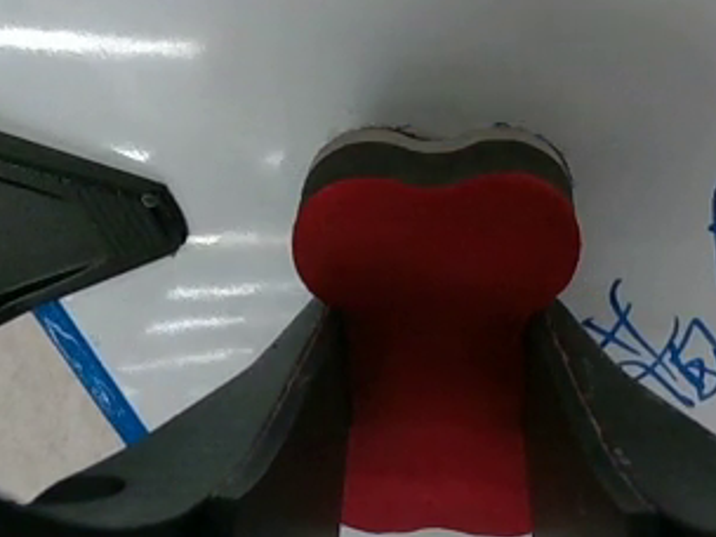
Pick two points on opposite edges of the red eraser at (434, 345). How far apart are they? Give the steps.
True size ≈ 5.9 cm
Edges: (431, 527), (438, 141)
Size in pixels = √((438 - 431)² + (527 - 141)²) = 386 px
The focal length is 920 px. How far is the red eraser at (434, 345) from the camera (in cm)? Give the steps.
Depth = focal length · true size / size in pixels = 920 · 5.9 / 386 = 14.1 cm
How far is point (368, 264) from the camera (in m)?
0.134
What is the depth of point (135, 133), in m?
0.161
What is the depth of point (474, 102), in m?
0.163
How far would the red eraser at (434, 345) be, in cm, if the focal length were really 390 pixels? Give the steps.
Depth = focal length · true size / size in pixels = 390 · 5.9 / 386 = 6.0 cm
